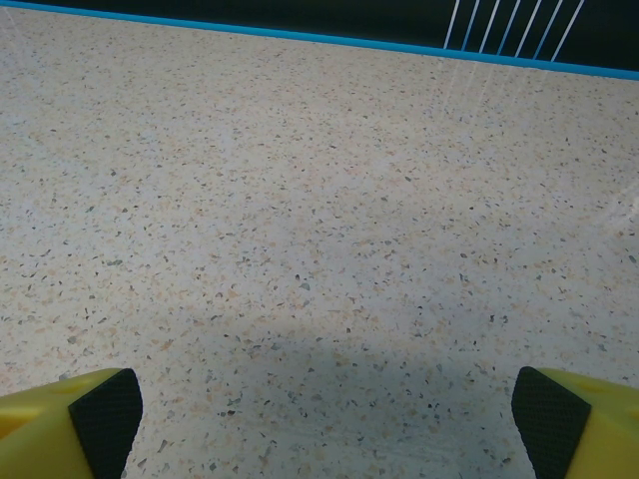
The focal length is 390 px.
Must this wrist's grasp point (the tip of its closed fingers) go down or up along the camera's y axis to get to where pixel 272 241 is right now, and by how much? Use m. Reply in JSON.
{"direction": "up", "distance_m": 0.035}

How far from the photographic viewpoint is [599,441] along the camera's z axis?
0.066 meters

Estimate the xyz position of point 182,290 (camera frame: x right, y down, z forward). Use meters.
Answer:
(-0.070, 0.024, 0.196)

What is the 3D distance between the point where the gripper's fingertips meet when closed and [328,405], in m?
0.079

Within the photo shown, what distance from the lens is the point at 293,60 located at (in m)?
0.354

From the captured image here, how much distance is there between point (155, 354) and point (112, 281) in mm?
50

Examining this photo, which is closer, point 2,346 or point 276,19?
point 2,346

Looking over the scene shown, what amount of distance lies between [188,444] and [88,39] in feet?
1.255

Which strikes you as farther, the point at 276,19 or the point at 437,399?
the point at 276,19

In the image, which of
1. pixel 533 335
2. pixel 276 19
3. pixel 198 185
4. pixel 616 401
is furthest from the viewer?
pixel 276 19

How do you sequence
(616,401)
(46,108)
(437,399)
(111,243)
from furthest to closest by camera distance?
(46,108) → (111,243) → (437,399) → (616,401)

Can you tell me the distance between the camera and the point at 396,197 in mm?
247

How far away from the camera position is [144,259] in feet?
0.681

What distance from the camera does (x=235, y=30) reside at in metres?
0.388

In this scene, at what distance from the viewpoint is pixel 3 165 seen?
249 mm

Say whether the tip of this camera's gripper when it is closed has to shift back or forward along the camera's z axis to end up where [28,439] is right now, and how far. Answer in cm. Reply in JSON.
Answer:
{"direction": "back", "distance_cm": 3.2}

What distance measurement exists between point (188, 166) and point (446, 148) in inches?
7.05

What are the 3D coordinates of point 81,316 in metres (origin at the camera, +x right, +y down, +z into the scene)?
(-0.114, 0.035, 0.185)

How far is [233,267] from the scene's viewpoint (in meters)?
0.207

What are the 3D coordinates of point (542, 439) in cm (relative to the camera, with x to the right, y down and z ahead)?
(4.7, 4.2, 8.2)

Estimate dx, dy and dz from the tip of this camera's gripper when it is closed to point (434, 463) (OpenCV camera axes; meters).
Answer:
(0.043, 0.052, 0.059)

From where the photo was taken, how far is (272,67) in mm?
343

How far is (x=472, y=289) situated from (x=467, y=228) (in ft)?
0.147

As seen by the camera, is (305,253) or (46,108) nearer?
(305,253)

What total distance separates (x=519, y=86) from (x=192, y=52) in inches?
11.65

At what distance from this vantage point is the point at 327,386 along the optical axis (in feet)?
0.557

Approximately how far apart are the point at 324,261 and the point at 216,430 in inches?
3.82
